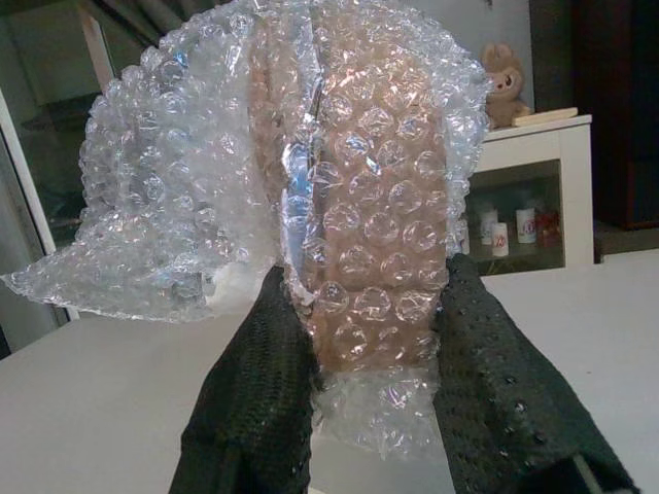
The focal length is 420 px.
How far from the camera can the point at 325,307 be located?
7.3 cm

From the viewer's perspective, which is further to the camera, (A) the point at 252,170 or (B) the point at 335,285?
(A) the point at 252,170

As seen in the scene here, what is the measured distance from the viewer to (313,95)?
0.081 m

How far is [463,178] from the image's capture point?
0.091 m

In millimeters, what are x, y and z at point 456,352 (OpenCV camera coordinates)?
(20, 17, 67)

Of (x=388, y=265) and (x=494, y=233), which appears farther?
(x=494, y=233)

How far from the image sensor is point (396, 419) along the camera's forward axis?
0.082 metres

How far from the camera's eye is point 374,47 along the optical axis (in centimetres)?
8.4

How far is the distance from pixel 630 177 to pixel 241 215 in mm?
1053

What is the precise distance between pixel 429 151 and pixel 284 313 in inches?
1.53

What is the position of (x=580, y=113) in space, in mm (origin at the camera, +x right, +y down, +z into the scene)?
(634, -341, 1059)

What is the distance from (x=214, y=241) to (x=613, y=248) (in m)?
1.012

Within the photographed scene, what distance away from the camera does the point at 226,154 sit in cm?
10.8

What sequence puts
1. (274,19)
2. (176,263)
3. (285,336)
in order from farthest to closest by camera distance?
(176,263) > (274,19) > (285,336)

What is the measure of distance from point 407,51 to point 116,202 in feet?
0.344

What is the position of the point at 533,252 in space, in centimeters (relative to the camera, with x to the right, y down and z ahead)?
(47.5, 1.4, 98.1)

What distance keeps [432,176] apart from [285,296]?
0.112ft

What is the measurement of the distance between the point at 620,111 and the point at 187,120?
105.3cm

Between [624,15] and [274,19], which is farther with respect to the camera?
[624,15]

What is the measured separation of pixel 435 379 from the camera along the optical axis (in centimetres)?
7.8

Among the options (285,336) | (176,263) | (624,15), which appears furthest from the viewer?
(624,15)

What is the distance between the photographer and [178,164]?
4.72 inches

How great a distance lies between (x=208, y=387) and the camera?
63mm
